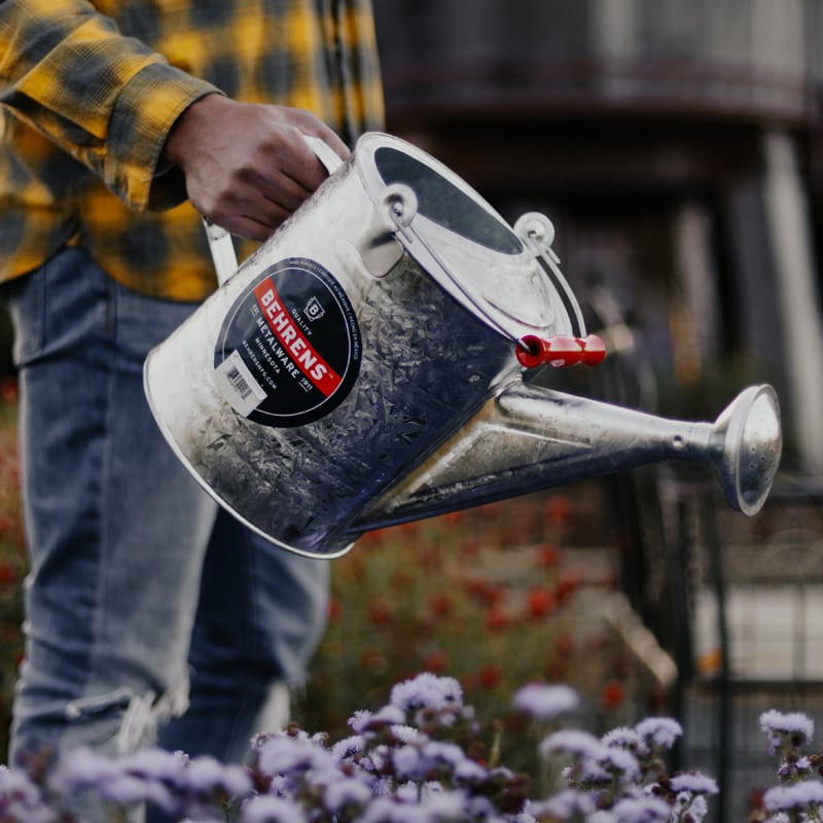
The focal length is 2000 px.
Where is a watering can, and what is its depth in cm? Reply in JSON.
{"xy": [406, 364], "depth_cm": 156.8}
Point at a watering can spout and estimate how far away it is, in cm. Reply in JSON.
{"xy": [584, 450], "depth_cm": 158.4}
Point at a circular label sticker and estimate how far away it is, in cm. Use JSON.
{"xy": [288, 346], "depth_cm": 159.5}
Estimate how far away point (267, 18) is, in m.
1.970
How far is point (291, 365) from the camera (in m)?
1.595
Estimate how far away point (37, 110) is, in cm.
181.2
